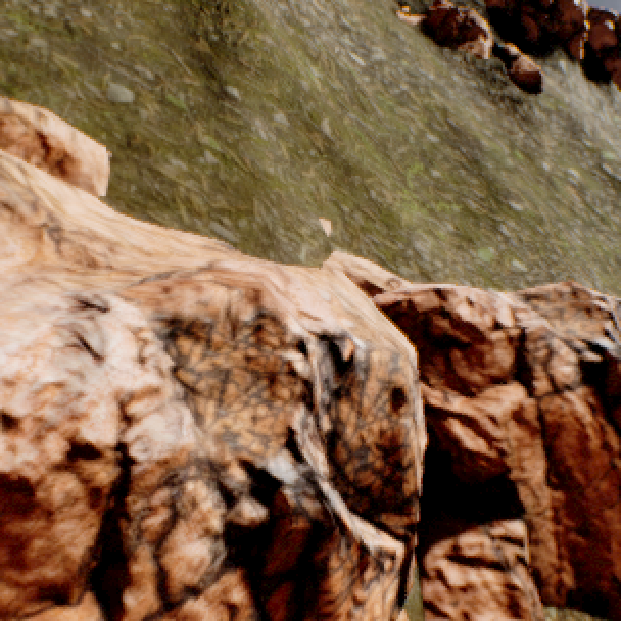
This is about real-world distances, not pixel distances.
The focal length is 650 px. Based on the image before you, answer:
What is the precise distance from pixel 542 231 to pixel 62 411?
126 feet

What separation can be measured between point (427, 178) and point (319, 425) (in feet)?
95.4

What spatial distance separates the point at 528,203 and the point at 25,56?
3231cm

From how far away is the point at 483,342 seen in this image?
22.9 meters

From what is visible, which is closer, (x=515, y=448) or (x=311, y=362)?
(x=311, y=362)

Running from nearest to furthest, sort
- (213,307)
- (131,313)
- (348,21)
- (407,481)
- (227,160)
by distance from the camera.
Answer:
(131,313) → (213,307) → (407,481) → (227,160) → (348,21)

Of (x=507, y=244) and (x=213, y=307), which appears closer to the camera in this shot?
(x=213, y=307)

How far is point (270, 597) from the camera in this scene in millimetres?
12161

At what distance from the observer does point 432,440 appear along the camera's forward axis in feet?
69.2

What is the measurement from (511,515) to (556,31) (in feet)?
196

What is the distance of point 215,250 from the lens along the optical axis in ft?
69.2

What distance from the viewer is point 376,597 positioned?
14.7 m

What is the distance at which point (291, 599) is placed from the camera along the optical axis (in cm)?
1247

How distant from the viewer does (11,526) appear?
934cm

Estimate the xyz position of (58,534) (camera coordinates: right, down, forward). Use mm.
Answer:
(-3975, 3520, 9787)

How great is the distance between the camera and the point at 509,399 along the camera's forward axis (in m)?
21.8

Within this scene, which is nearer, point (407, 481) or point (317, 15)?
point (407, 481)

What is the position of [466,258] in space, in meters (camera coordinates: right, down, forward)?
(8.18, -2.68, 35.92)

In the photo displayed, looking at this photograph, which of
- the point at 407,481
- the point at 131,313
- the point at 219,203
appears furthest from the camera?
the point at 219,203

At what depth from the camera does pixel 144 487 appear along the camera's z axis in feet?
34.6

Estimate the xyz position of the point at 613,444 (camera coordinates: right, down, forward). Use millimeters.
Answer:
(10050, 4548, 22616)

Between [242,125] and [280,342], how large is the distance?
19838 millimetres

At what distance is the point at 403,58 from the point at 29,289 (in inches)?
1822
